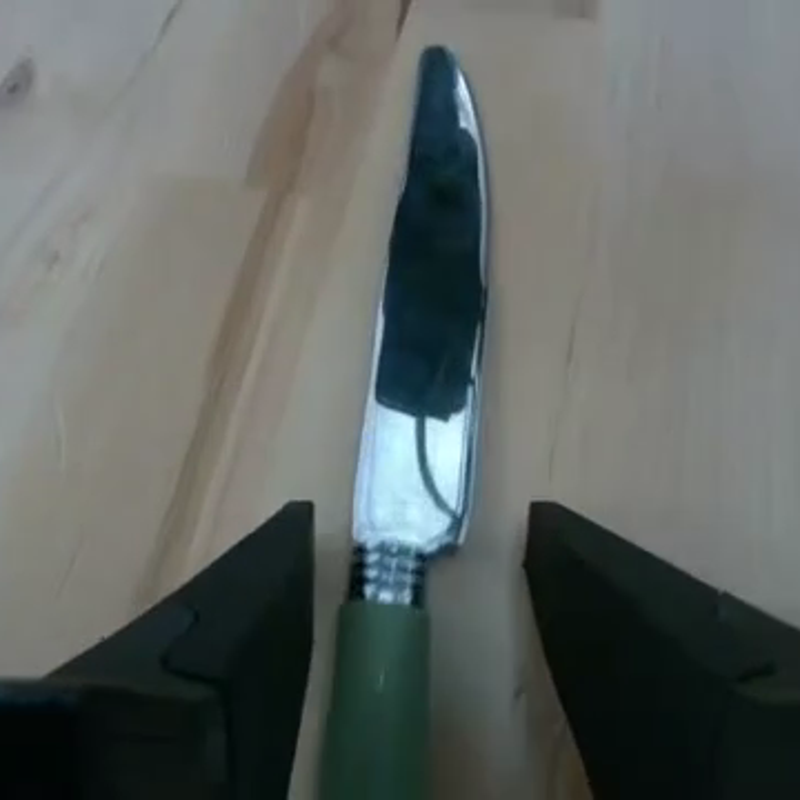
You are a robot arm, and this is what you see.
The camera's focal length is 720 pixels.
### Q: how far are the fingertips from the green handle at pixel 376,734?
0.033 meters

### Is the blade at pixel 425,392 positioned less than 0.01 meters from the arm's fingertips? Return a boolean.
false

